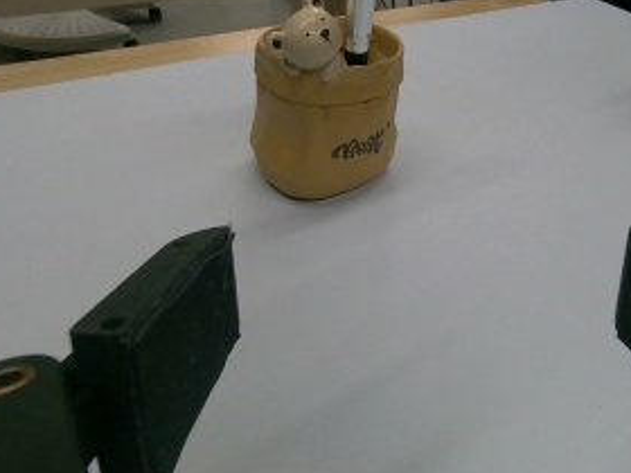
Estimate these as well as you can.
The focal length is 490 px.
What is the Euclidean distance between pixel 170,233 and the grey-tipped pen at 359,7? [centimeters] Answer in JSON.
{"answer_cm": 14.5}

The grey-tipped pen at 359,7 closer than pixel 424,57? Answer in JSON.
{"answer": true}

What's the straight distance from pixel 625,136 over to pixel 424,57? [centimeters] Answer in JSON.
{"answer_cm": 18.6}

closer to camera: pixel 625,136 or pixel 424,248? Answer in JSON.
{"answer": "pixel 424,248"}

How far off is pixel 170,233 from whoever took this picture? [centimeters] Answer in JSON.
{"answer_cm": 26.2}

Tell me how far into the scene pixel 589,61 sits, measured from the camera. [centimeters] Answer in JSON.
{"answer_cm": 44.4}

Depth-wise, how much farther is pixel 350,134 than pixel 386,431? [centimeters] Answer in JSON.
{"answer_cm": 7.2}

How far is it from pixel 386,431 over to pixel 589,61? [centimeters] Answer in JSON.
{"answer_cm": 43.1}

